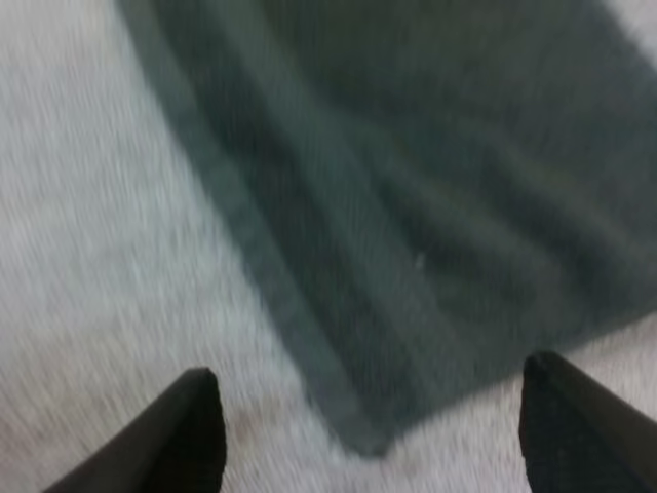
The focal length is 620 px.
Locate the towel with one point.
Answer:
(431,205)

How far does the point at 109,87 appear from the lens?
0.247m

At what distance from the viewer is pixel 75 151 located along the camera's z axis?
239 millimetres

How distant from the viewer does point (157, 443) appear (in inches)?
3.17

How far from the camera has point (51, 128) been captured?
0.783 ft

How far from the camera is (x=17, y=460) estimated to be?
0.209 meters
